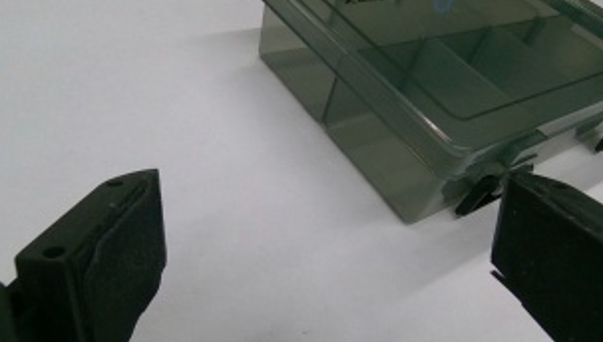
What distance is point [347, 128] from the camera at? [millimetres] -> 187 millimetres.
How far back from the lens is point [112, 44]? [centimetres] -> I'd estimate 21.4 centimetres.
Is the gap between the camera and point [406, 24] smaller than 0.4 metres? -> Yes
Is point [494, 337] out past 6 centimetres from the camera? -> Yes
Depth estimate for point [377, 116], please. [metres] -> Close to 0.164 metres.
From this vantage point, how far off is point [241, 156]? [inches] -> Maybe 7.1 inches.
